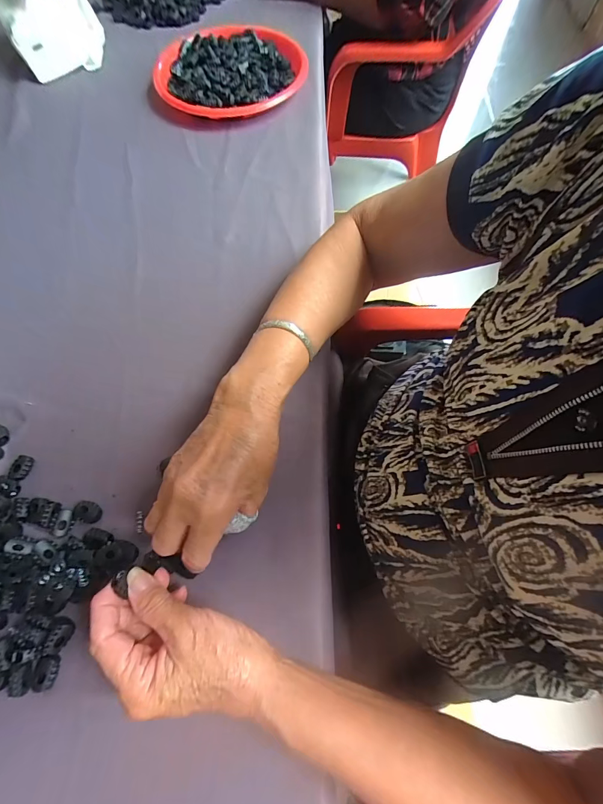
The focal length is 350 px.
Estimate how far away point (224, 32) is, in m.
0.499
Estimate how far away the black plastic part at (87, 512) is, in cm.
30.9
